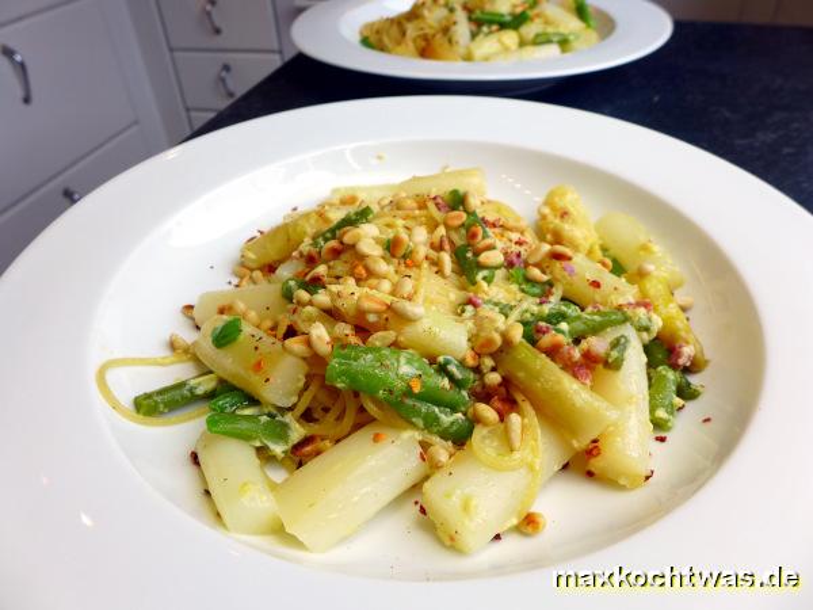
1. how far the green bean at (176,395) from the pasta with vegetables at (428,359)
8 cm.
2. Which is the more faraway one, the point at (243,198) or the pasta with vegetables at (428,359)?
The point at (243,198).
3. does the green bean at (176,395) exceed 50 cm in distance from the camera
Yes or no?
No.
4. does the point at (679,464) sit further than 10 cm away from the lens
Yes or no?
Yes.
5. What's the distance to the point at (686,414) from the camera position?
30 cm.
6. distance camera the point at (476,344)
29 cm.
